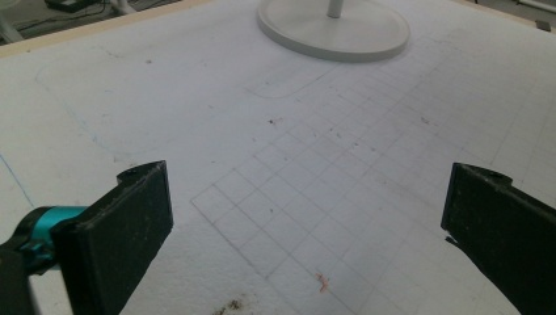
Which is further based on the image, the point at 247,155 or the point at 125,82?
the point at 125,82

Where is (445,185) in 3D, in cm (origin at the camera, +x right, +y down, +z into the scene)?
(12.8, 2.2, 21.8)

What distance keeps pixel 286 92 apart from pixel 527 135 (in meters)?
0.23

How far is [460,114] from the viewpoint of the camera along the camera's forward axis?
281mm

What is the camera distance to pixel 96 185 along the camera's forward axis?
192mm

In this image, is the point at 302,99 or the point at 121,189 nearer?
the point at 121,189

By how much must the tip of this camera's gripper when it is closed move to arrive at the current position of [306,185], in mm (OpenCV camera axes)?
(11, 13, 93)

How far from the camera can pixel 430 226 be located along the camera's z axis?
0.632 feet

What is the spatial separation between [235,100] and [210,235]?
13.7 centimetres

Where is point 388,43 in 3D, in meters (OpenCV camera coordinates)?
(0.136, -0.139, 0.349)

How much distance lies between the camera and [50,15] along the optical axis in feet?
5.47

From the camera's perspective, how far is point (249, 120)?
0.25 metres

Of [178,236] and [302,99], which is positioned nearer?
[178,236]

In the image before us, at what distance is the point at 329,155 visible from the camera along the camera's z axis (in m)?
0.23

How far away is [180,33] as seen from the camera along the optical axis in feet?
1.13

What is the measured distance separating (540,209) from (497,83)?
34.7cm

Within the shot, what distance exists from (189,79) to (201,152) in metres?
0.10

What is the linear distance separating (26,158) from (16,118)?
0.164ft

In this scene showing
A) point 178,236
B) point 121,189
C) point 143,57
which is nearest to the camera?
point 121,189

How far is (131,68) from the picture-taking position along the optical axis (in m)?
0.29

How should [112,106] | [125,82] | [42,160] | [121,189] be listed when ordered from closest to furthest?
[121,189] → [42,160] → [112,106] → [125,82]

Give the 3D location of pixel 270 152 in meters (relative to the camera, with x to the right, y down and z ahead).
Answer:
(-0.006, -0.004, 0.226)

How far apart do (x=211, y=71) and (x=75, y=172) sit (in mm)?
158

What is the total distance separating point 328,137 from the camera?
24.3cm

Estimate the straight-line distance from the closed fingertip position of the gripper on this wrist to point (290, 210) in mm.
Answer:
83

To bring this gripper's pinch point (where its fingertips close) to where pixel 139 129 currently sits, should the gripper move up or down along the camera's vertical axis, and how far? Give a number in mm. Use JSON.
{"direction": "up", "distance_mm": 30}

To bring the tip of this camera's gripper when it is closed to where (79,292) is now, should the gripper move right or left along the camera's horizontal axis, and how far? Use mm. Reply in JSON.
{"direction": "left", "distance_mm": 51}
